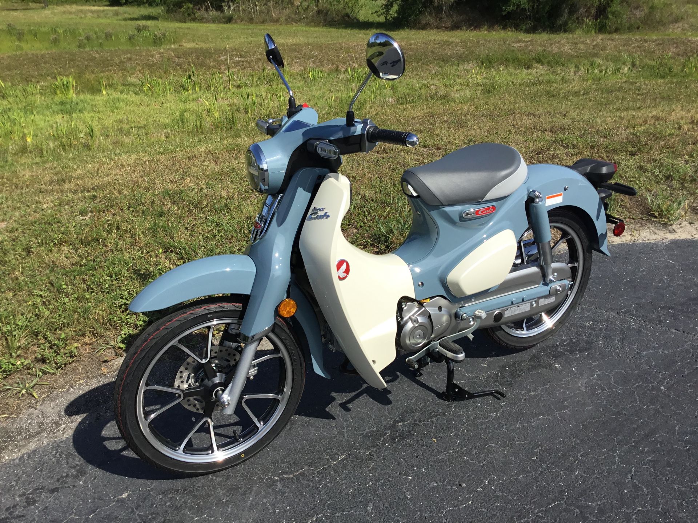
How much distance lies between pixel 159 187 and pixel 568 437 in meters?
4.45

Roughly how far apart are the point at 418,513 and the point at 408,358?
73 cm

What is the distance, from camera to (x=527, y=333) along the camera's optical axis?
3.27 m

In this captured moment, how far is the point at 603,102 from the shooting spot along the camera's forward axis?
902 centimetres

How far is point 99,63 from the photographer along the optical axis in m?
14.3

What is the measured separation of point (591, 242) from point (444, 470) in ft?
5.47

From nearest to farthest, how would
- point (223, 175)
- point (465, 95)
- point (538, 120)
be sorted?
point (223, 175), point (538, 120), point (465, 95)

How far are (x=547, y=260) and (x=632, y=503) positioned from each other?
124 cm

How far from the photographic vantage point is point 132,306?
219cm

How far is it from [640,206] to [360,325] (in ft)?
12.4

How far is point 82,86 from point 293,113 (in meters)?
11.1

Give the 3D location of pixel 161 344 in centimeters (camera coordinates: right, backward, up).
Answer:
(-76, -222, -33)

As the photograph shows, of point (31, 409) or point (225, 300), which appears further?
point (31, 409)

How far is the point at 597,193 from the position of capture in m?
3.14

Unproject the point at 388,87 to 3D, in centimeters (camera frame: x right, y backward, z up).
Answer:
(76, -1055, 333)

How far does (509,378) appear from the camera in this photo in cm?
305

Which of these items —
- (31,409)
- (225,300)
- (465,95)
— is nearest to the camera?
(225,300)

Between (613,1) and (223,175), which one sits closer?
(223,175)

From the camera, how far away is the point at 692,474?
92.9 inches

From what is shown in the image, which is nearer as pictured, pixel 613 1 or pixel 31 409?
pixel 31 409

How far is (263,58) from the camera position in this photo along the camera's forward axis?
47.6ft

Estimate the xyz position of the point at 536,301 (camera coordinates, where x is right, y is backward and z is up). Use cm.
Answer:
(103, -304, -22)

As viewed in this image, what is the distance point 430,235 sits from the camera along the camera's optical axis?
277cm
